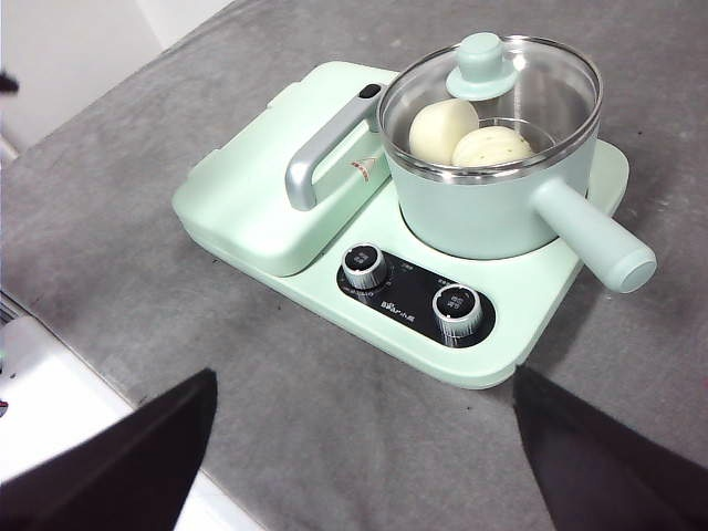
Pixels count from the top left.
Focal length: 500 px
[request] If the centre marker had to be moved to sit on the pot handle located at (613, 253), should the marker go left or right?
[reply] right
[request] Suppose I mirror this picture across its horizontal axis. Would the pot handle then appear on the left or right?
[reply] right
